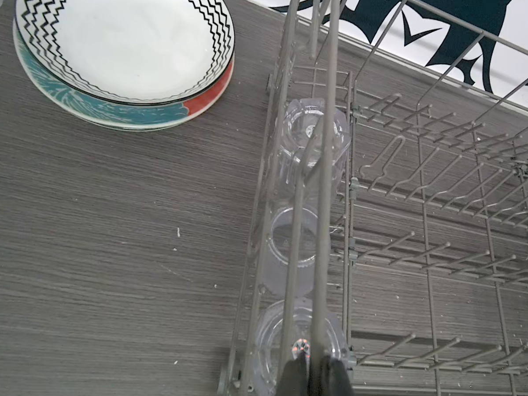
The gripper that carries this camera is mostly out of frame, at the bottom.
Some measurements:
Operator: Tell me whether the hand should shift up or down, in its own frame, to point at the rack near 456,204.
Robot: You'd move down.
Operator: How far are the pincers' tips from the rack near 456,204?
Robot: 44.0 centimeters from the fingertips.
